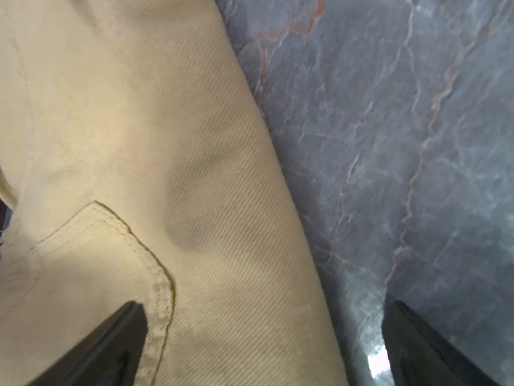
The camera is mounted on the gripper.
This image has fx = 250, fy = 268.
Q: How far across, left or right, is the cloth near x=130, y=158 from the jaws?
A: That's 65 millimeters to the left.
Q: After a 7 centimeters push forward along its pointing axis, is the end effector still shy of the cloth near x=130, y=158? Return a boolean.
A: false
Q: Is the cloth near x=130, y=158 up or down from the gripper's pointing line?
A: It's up in the gripper's frame.
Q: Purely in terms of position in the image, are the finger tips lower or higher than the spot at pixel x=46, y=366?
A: In the image, the finger tips appear higher than the spot at pixel x=46, y=366.
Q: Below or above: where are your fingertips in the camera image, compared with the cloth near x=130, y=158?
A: In the camera image, the fingertips are below the cloth near x=130, y=158.
